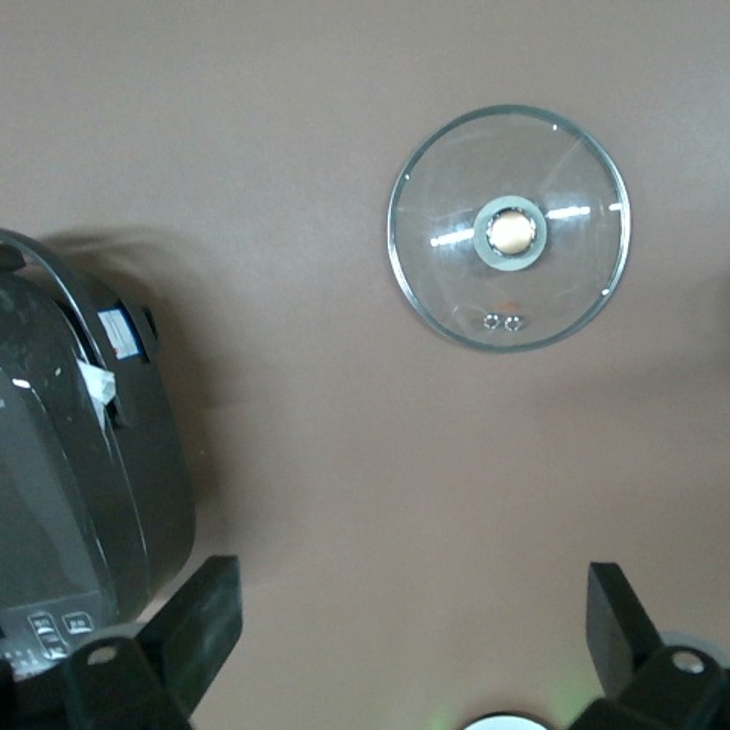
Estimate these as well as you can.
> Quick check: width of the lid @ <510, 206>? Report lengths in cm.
Something like 23.8 cm.
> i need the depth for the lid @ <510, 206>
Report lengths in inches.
Maybe 21.9 in.
